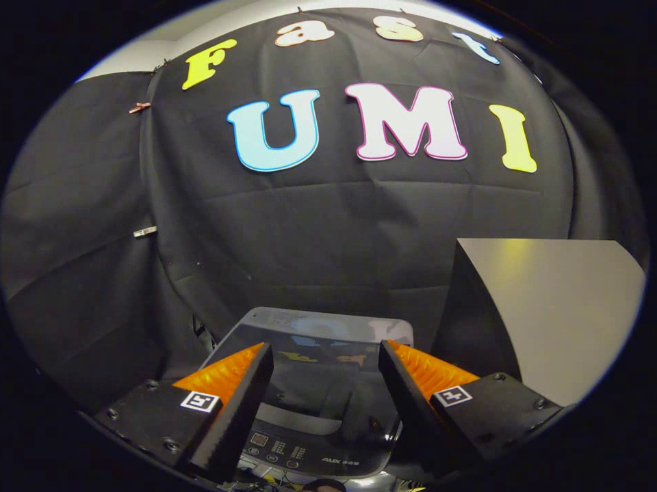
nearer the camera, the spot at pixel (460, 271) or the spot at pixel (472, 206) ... The spot at pixel (460, 271)
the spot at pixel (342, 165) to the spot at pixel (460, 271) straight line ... 51.3 centimeters
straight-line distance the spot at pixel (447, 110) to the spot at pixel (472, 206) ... 36.4 centimeters
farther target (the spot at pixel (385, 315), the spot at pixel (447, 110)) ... The spot at pixel (385, 315)
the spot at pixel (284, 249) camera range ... 74.8 centimeters
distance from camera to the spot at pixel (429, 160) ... 57.2 centimeters
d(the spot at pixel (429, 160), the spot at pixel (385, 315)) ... 62.2 centimeters
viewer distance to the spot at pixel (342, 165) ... 62.3 centimeters
